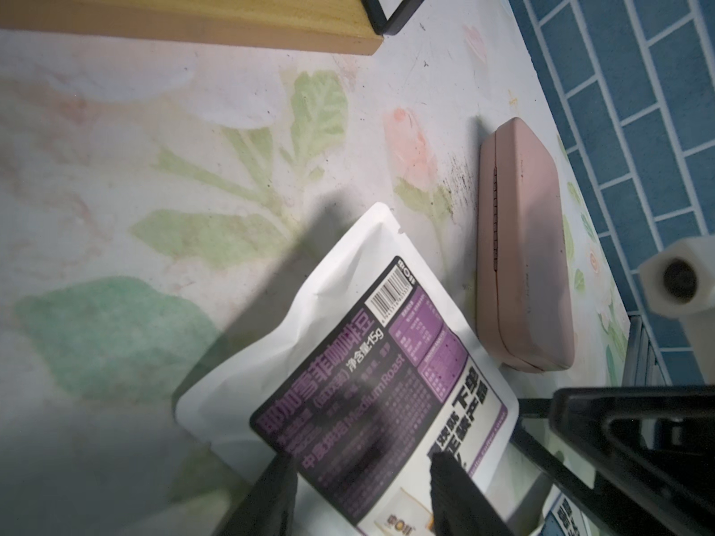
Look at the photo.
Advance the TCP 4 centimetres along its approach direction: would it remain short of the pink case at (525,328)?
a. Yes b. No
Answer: a. Yes
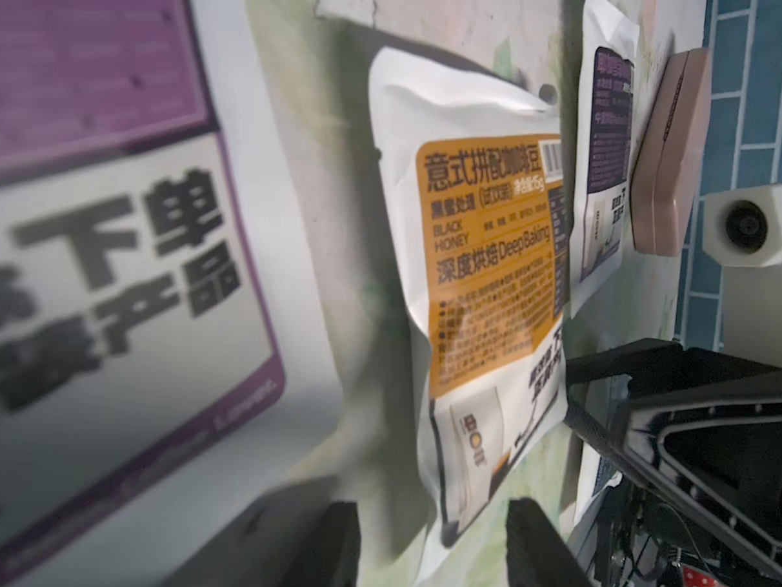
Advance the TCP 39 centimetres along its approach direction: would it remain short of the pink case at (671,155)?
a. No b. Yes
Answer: a. No
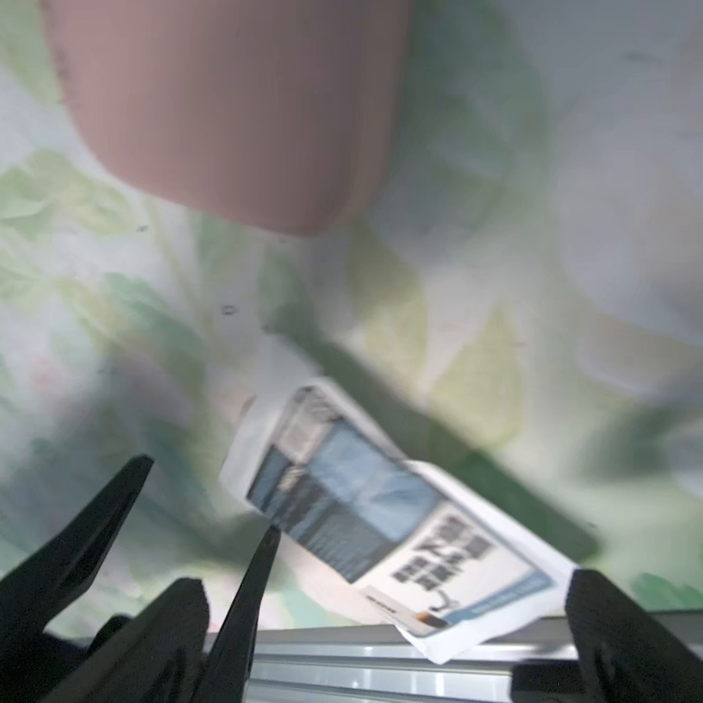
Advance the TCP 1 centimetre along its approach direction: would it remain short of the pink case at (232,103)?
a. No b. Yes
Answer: b. Yes
